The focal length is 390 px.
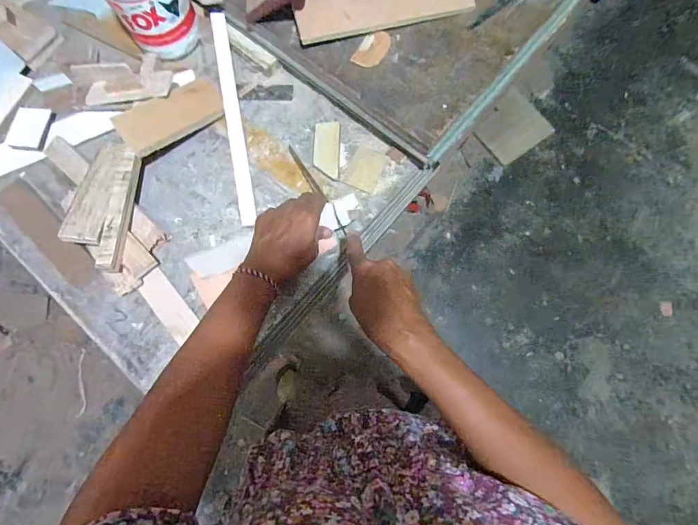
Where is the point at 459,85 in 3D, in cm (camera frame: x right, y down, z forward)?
(14.2, -22.7, 49.8)

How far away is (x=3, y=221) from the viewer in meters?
0.514

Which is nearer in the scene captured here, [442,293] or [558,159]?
[442,293]

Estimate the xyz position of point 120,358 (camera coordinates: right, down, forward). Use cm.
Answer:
(-27.8, 11.7, 47.5)

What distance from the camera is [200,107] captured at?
537mm

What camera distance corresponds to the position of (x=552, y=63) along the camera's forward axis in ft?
5.408

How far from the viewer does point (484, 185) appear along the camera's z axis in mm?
1420

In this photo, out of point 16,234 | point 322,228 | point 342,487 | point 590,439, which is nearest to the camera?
point 342,487

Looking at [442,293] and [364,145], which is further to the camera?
[442,293]

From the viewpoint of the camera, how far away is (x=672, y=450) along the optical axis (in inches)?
47.99

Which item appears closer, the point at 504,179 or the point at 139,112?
the point at 139,112

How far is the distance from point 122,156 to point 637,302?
5.100ft

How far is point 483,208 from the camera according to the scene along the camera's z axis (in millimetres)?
1398

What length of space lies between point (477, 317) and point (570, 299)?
0.323 metres

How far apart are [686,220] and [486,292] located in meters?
0.816

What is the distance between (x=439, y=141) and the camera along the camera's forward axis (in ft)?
1.631

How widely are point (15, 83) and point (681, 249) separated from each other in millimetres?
1941

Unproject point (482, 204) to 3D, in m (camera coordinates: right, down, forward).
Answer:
(0.484, -0.210, 1.399)

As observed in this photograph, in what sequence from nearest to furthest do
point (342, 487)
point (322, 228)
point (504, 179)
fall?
point (342, 487) < point (322, 228) < point (504, 179)

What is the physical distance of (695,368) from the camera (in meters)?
1.265

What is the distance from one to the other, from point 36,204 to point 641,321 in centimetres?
162.3

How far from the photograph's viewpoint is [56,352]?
4.419 ft

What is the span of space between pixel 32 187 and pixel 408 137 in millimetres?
513
